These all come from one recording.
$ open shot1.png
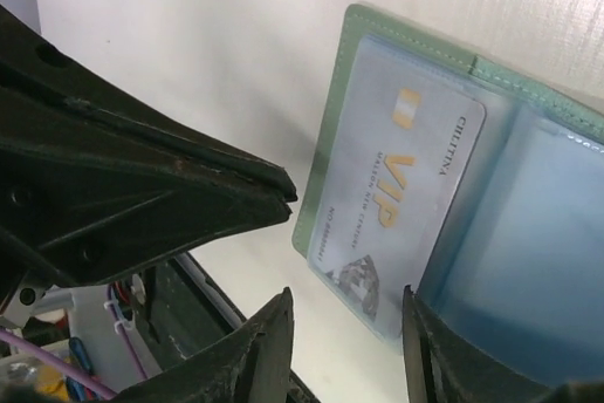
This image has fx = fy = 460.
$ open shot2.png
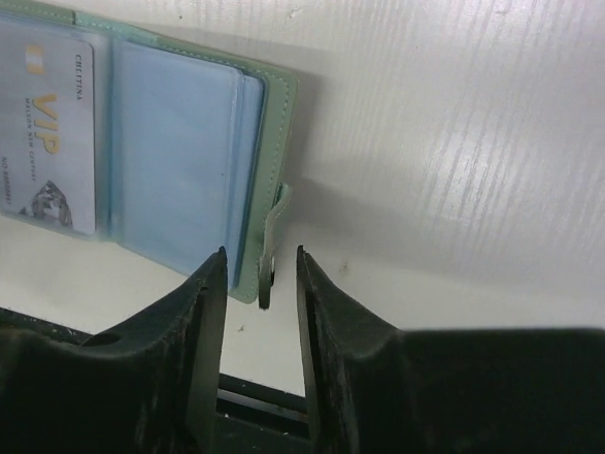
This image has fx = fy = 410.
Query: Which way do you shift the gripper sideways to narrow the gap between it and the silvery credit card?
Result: left
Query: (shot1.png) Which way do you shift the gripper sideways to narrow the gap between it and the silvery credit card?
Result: right
